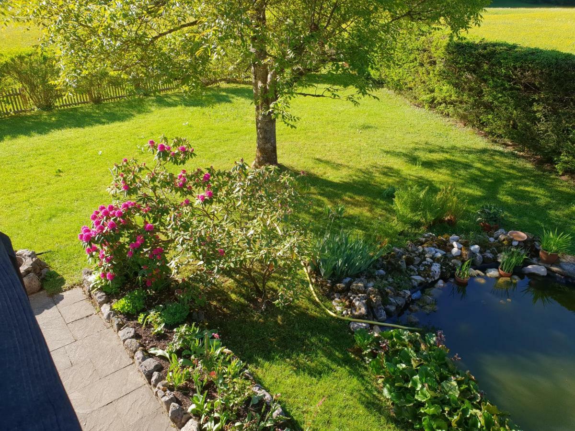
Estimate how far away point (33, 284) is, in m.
5.01
